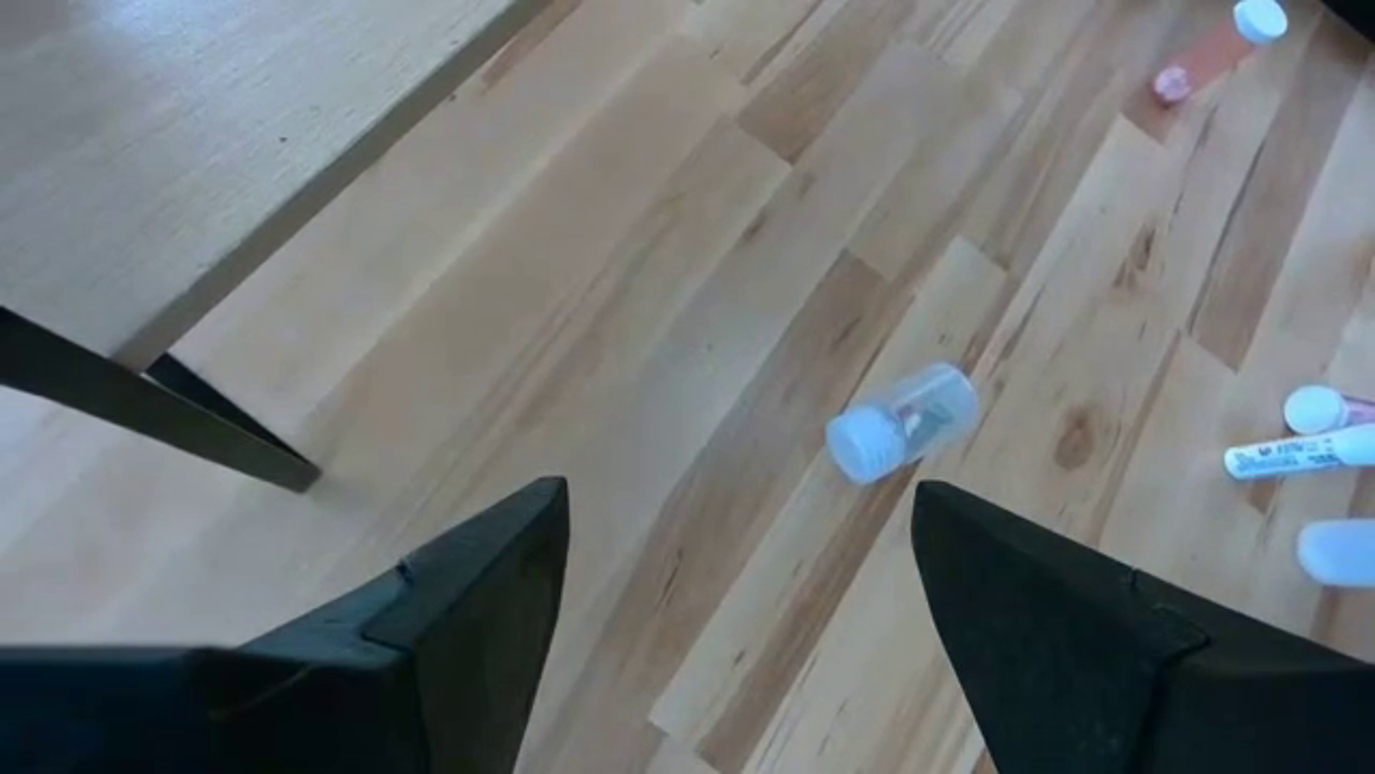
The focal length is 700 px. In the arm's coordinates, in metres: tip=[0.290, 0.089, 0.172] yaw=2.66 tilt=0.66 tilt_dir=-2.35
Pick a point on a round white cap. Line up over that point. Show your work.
Round white cap: at (866, 439)
Spot straight below the gripper: (618, 562)
Offset right in the image ≈ 0.101 m
Offset up in the image ≈ 0.051 m
Image right, in the arm's axes = (cos(yaw), sin(yaw)) = (cos(2.66), sin(2.66)) = (-0.886, 0.463)
Image up, in the arm's axes = (-sin(yaw), cos(yaw)) = (-0.463, -0.886)
Move = offset right × image right + offset up × image up = 0.101 × (-0.886, 0.463) + 0.051 × (-0.463, -0.886) = (-0.113, 0.002) m
New position = tip + move = (0.290, 0.089) + (-0.113, 0.002) = (0.177, 0.091) m
Distance to move = √((-0.113)² + 0.002²) = 0.113 m
Lined up to begin with (within 0.02 m)? 0.113 ≥ 0.02, so no
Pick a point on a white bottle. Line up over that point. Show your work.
White bottle: at (918, 416)
Spot straight below the gripper: (618, 562)
Offset right in the image ≈ 0.125 m
Offset up in the image ≈ 0.062 m
Image right, in the arm's axes = (cos(yaw), sin(yaw)) = (cos(2.66), sin(2.66)) = (-0.886, 0.463)
Image up, in the arm's axes = (-sin(yaw), cos(yaw)) = (-0.463, -0.886)
Move = offset right × image right + offset up × image up = 0.125 × (-0.886, 0.463) + 0.062 × (-0.463, -0.886) = (-0.139, 0.003) m
New position = tip + move = (0.290, 0.089) + (-0.139, 0.003) = (0.151, 0.092) m
Distance to move = √((-0.139)² + 0.003²) = 0.139 m
Lined up to begin with (within 0.02 m)? 0.139 ≥ 0.02, so no
